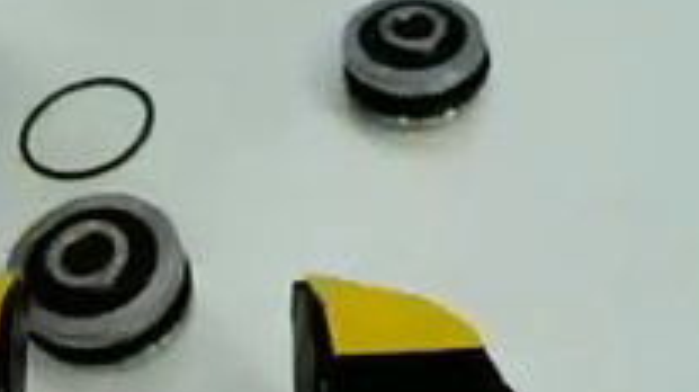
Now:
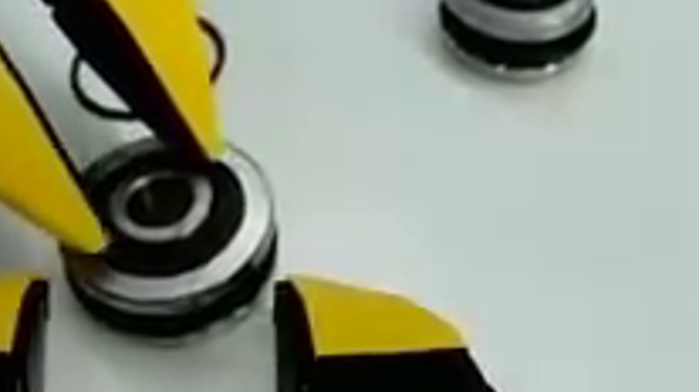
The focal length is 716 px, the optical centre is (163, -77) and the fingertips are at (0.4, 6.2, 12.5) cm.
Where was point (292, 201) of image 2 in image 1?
[204, 245]
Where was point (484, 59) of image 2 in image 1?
[382, 111]
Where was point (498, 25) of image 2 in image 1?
[390, 83]
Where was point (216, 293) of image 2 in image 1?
[143, 328]
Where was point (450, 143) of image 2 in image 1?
[349, 188]
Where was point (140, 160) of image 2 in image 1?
[74, 216]
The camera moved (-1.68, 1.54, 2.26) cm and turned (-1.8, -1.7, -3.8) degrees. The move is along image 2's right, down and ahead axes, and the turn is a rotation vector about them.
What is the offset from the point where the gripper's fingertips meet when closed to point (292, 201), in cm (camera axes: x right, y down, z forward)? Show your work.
Same point in image 1: (204, 245)
Lens distortion: significant, but it mostly cancels in the depth
Without the rotation = (204, 245) rotated by (1.8, 1.7, 3.8) degrees = (204, 222)
Parallax in x = 204 - 292 = -88 px
Pixels from centre = 204 - 163 = 41 px
Depth = (focal length * move right - pixels from centre * move ahead) / parallax = (716 * (-1.68) - 41 * 2.26) / (-88) = (-1202.88 - 92.66) / (-88) = -1295.54 / (-88) = 14.7 cm
Right of the camera ~ 2.8 cm
Down from the camera ~ 6.1 cm
From the fingertips = (right, down, depth) - fingertips = (2.8, 6.1, 14.7) - (0.4, 6.2, 12.5) = (2.4, -0.1, 2.2) cm
Between the fingers? no
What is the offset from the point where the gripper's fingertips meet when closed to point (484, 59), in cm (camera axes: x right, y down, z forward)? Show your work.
Same point in image 1: (382, 111)
Lens distortion: too large to triangulate
Estimated depth ~ 16.3 cm
Right of the camera ~ 8.0 cm
Down from the camera ~ 3.4 cm
From the fingertips = (right, down, depth) - fingertips = (8.0, 3.4, 16.3) - (0.4, 6.2, 12.5) = (7.6, -2.8, 3.8) cm
Between the fingers? no
